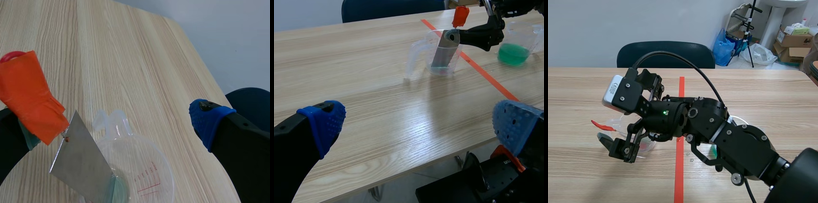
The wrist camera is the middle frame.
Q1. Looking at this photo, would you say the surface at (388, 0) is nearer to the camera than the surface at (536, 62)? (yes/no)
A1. No

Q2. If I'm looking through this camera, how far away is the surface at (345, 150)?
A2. I'd estimate 314 millimetres.

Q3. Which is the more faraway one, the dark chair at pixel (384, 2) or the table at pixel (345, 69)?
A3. That would be the dark chair.

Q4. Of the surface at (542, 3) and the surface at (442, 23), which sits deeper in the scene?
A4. The surface at (442, 23) is deeper.

